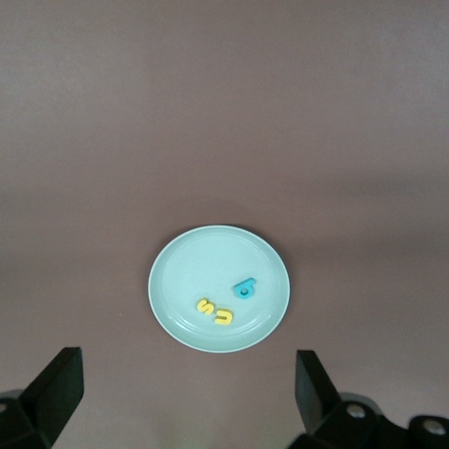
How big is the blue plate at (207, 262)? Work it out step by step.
Real size ≈ 19.6 cm
Edges: (149, 289), (289, 289)
Size in pixels = 289 − 149 = 140 px
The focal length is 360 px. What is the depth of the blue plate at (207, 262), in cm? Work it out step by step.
Distance from the camera = focal length × real size / size in pixels = 360 × 19.6 / 140 = 50.4 cm
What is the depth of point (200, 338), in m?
0.54
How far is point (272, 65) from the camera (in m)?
0.44
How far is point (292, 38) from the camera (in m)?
0.43
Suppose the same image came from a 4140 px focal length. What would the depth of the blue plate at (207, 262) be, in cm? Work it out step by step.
Distance from the camera = focal length × real size / size in pixels = 4140 × 19.6 / 140 = 579.6 cm
